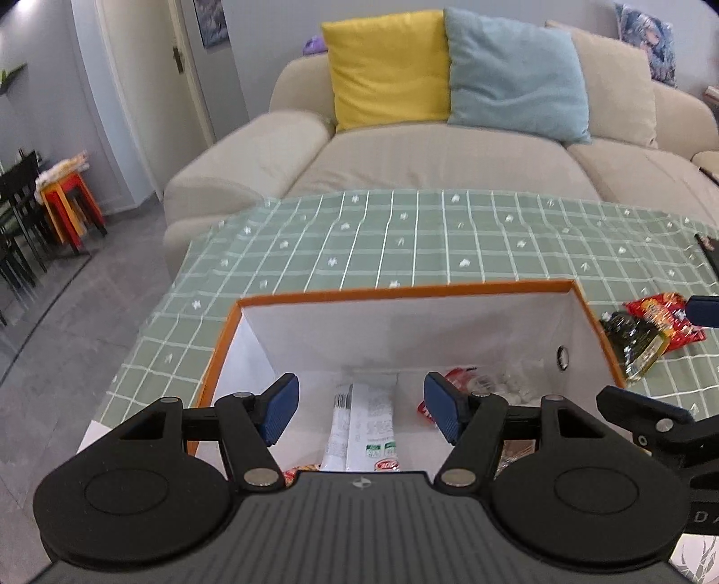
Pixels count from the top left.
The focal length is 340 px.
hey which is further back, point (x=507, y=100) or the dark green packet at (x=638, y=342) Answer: point (x=507, y=100)
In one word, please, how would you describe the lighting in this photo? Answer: Bright
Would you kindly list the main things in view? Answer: Sofa, cushions, table, open box, packets, stools, door, black gripper
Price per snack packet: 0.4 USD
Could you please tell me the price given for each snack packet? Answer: The price given is 0.4 USD per snack packet.
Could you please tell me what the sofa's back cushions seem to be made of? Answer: They seem to be made of soft fabric.
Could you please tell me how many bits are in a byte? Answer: Eight bits
